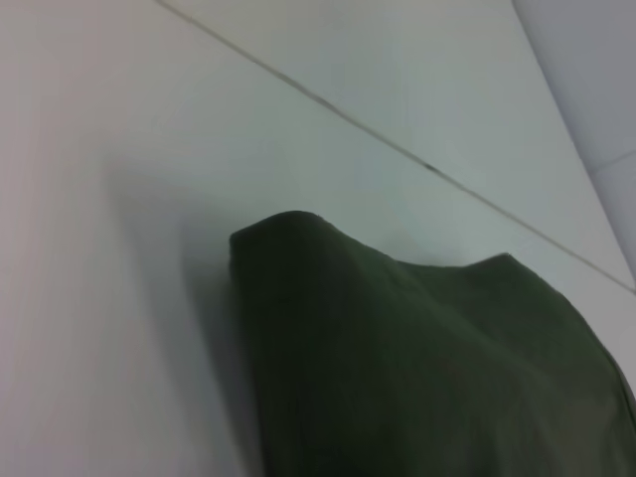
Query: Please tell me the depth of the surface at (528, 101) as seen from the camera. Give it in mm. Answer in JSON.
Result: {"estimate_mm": 717}
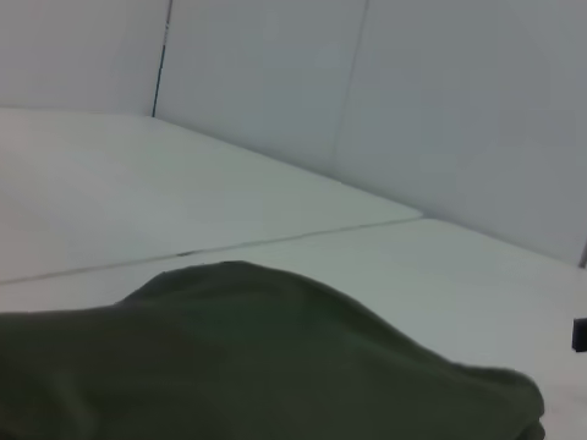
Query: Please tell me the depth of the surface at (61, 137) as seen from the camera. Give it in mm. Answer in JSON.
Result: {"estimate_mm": 959}
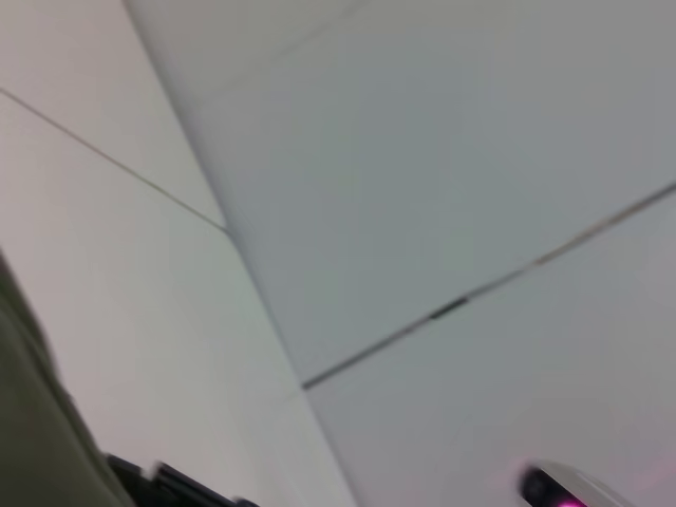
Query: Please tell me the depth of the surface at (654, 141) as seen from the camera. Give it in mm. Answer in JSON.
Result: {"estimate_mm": 618}
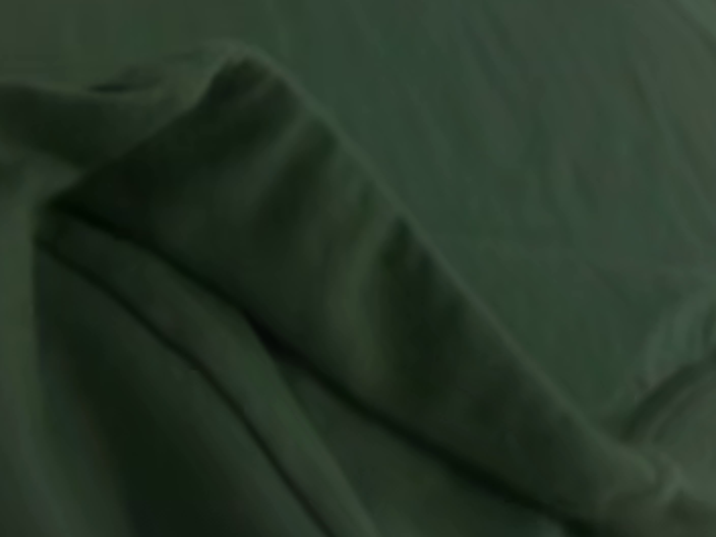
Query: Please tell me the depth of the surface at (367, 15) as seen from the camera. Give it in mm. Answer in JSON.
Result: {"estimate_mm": 376}
